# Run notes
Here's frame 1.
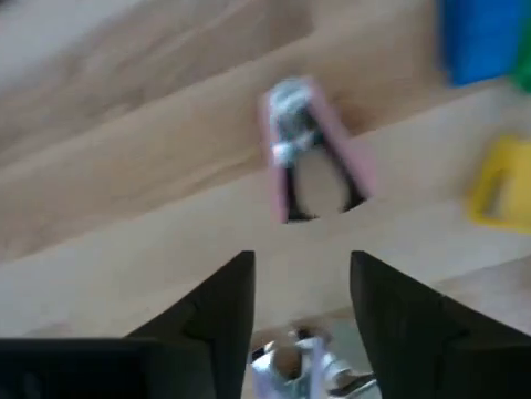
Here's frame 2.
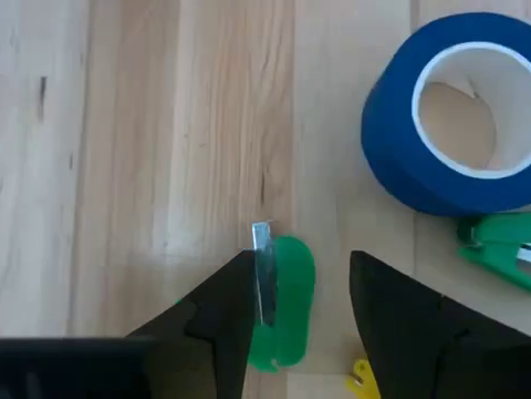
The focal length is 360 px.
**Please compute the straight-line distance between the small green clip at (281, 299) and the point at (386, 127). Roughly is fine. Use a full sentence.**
The actual distance between the small green clip at (281, 299) and the point at (386, 127) is close to 0.06 metres.

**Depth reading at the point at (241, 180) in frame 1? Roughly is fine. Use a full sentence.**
The estimated depth of the point at (241, 180) in frame 1 from the camera is 0.16 metres.

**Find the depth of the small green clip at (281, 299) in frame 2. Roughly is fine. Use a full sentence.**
The estimated depth of the small green clip at (281, 299) in frame 2 from the camera is 0.11 metres.

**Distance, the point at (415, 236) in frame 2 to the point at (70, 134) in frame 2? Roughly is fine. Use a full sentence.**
The straight-line distance between the point at (415, 236) in frame 2 and the point at (70, 134) in frame 2 is 0.13 metres.

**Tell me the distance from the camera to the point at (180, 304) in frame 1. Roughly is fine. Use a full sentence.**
The camera sees the point at (180, 304) in frame 1 at a depth of 0.07 metres.

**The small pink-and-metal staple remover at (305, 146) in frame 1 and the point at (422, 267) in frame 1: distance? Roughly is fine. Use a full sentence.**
The direct distance between the small pink-and-metal staple remover at (305, 146) in frame 1 and the point at (422, 267) in frame 1 works out to 0.09 metres.

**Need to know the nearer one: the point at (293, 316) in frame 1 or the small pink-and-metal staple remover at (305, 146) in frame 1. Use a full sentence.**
Of the point at (293, 316) in frame 1 and the small pink-and-metal staple remover at (305, 146) in frame 1, nearest the camera position is the small pink-and-metal staple remover at (305, 146) in frame 1.

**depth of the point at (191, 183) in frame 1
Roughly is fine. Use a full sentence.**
The distance between the lens and the point at (191, 183) in frame 1 is 0.16 metres.

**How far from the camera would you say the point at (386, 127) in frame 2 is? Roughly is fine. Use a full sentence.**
The camera's distance to the point at (386, 127) in frame 2 comes out to 0.10 metres.

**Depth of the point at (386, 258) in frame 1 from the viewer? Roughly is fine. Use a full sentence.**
In camera coordinates, the point at (386, 258) in frame 1 has a depth of 0.18 metres.

